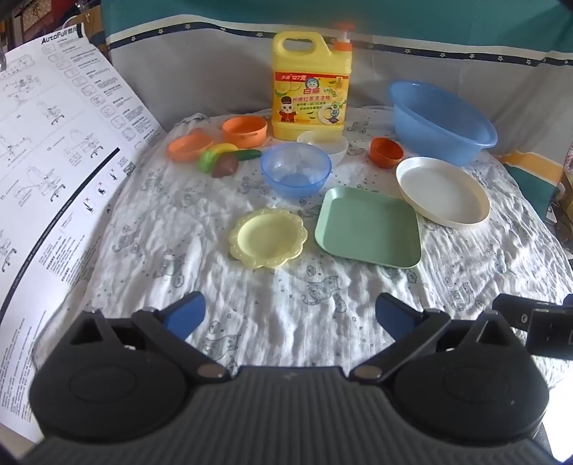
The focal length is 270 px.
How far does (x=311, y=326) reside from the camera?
10.24 inches

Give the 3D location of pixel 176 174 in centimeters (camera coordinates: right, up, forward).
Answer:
(-20.3, 10.0, 44.5)

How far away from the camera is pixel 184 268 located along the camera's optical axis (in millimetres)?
302

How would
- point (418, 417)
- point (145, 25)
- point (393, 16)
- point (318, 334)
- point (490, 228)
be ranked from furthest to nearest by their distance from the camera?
point (145, 25) > point (393, 16) > point (490, 228) > point (318, 334) > point (418, 417)

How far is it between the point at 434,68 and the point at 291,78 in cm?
39.3

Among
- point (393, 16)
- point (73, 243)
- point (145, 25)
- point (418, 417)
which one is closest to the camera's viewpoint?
point (418, 417)

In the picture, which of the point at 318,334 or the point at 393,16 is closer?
the point at 318,334

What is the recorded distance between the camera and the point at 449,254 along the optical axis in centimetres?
32.3

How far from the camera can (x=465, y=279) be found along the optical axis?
29.5cm

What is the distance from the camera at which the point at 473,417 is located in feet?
0.119

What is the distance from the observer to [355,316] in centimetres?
26.5

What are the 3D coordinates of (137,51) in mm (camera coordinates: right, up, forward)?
(-409, 481, 510)

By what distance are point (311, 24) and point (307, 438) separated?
69.5 cm

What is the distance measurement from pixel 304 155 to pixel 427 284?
0.274 metres

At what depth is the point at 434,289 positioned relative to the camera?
0.287 m

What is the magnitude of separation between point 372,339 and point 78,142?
596 mm

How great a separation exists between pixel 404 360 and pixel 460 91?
744mm

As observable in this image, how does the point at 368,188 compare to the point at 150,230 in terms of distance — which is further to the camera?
the point at 368,188

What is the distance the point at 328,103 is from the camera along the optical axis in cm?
46.3

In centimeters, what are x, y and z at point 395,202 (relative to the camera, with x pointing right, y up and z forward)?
(16.5, 4.1, 38.6)

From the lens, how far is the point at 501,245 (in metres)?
0.331

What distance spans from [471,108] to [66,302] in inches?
36.07

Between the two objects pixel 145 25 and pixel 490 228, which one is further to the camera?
pixel 145 25
